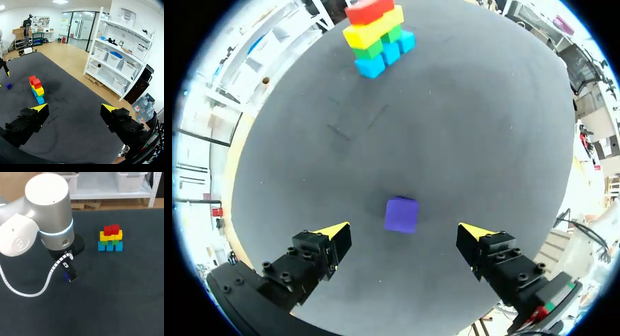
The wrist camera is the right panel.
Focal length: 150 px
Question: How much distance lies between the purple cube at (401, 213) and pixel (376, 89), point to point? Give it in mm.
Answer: 169 mm

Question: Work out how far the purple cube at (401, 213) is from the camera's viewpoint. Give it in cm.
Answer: About 13.5 cm.

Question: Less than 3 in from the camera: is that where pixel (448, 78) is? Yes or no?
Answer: No

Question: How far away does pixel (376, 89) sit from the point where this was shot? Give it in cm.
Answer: It's roughly 18.7 cm from the lens.

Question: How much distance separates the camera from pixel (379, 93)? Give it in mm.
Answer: It's 185 mm away.

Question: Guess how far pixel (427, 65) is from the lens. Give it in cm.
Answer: Somewhere near 18.4 cm.

